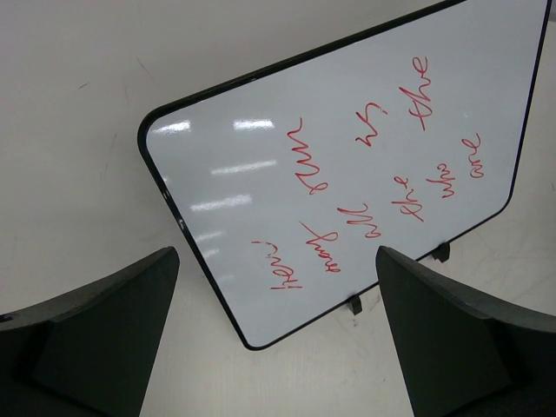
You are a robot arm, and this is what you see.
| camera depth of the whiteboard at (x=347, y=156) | 32.5 centimetres |
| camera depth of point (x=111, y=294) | 9.1 centimetres |
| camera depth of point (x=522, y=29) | 34.0 centimetres |
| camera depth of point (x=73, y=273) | 39.3 centimetres |
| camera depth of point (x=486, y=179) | 43.4 centimetres |
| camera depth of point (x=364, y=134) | 32.0 centimetres |
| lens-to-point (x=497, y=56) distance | 34.4 centimetres |
